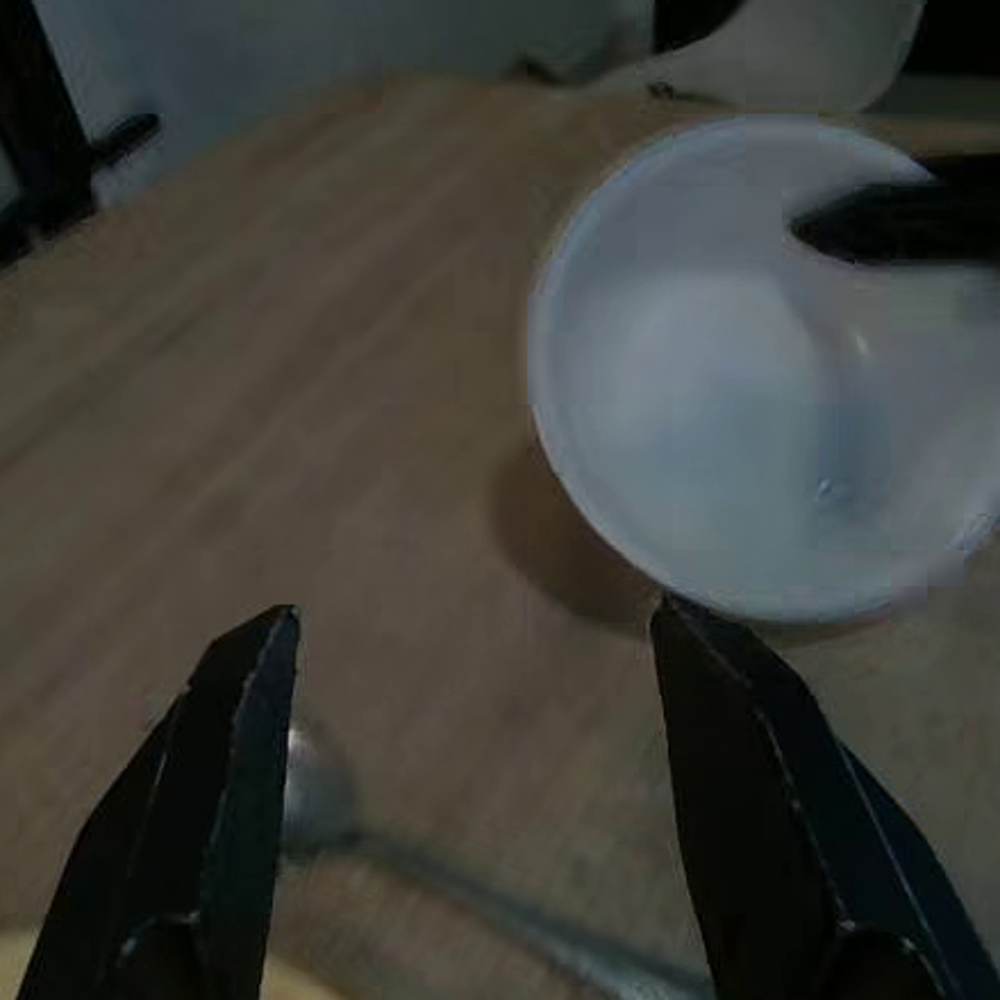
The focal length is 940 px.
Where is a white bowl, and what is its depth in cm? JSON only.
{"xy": [794, 432], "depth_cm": 29.2}
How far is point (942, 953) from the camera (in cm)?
6.2
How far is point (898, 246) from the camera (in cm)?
26.6
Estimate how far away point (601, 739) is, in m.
0.250
